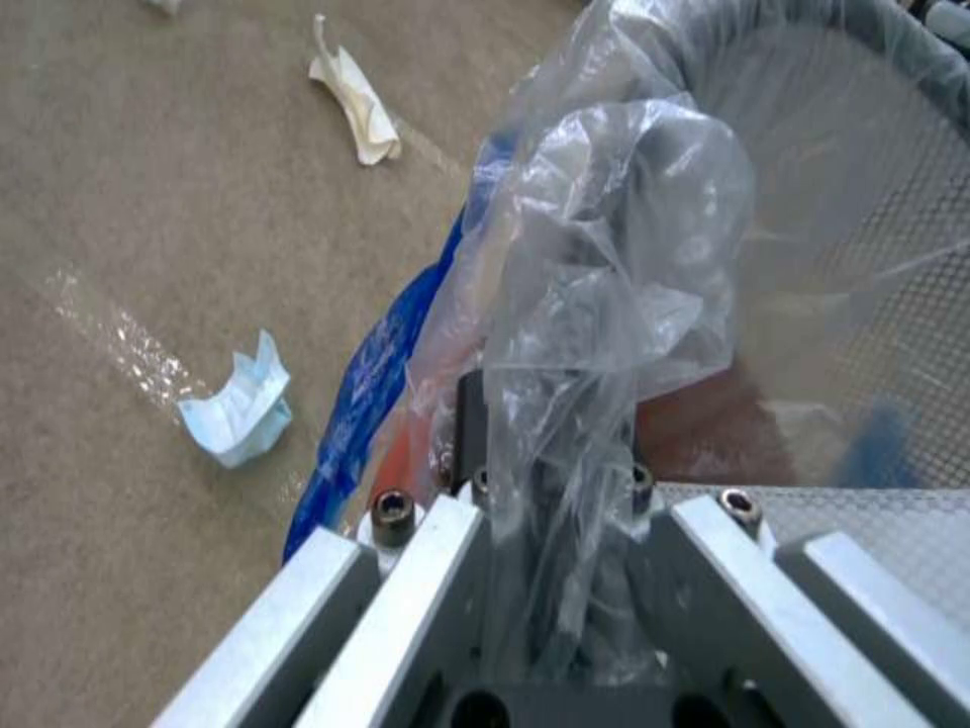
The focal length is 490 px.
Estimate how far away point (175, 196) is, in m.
0.626
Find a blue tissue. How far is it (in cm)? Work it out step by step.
Location: (237, 405)
Opposite edges: (226, 381), (278, 440)
Size in pixels = √((278 - 226)² + (440 - 381)²) = 79 px
True size ≈ 7.9 cm
Distance from the camera = focal length × true size / size in pixels = 490 × 7.9 / 79 = 49.0 cm
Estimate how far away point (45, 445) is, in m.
0.428
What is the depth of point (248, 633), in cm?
6.7
